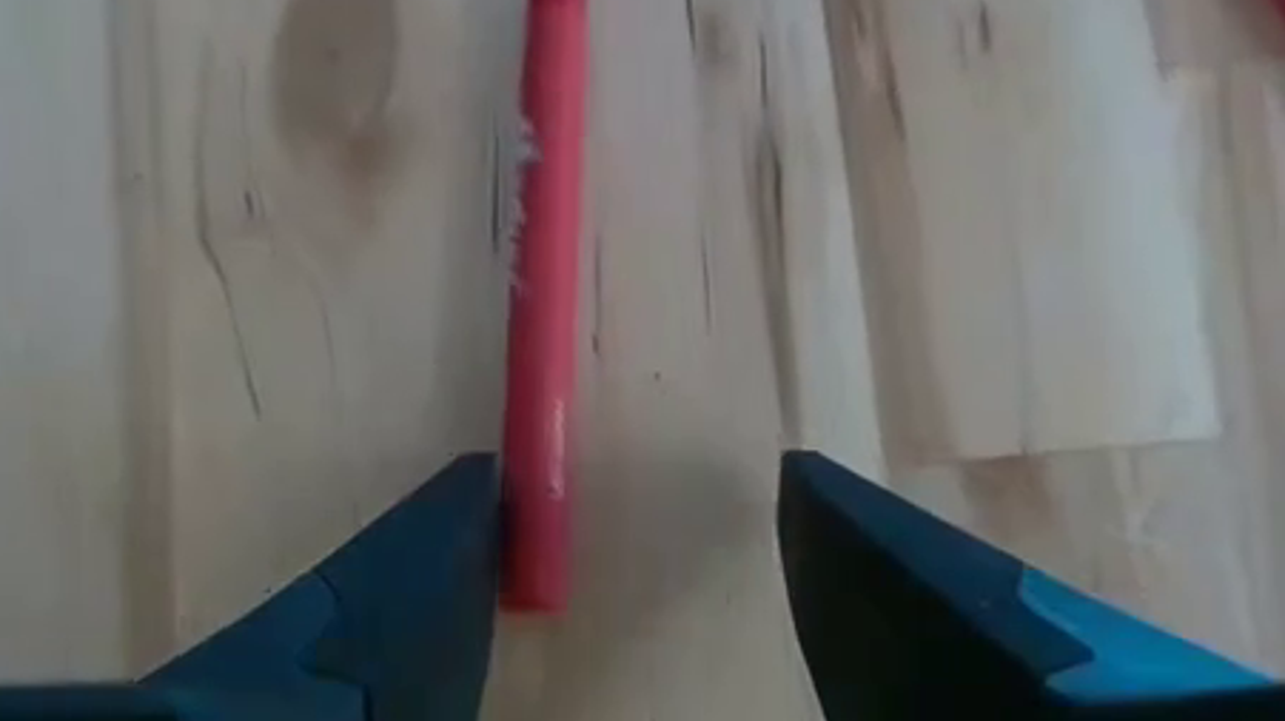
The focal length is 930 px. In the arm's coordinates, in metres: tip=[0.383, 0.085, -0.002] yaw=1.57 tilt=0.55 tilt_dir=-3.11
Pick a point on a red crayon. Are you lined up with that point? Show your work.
Red crayon: pixel (545, 246)
Spot straight below the gripper: (649, 489)
Gap right in the image ≈ -0.013 m
Gap up in the image ≈ 0.029 m
Image right, in the arm's axes = (cos(yaw), sin(yaw)) = (cos(1.57), sin(1.57)) = (0.001, 1.000)
Image up, in the arm's axes = (-sin(yaw), cos(yaw)) = (-1.000, 0.001)
Move = gap right * image right + gap up * image up = -0.013 * (0.001, 1.000) + 0.029 * (-1.000, 0.001) = (-0.029, -0.013) m
New position = tip + move = (0.383, 0.085) + (-0.029, -0.013) = (0.354, 0.072) m
Distance to move = sqrt((-0.029)^2 + (-0.013)^2) = 0.032 m
Lined up (within 0.02 m)? 0.032 >= 0.02, so no
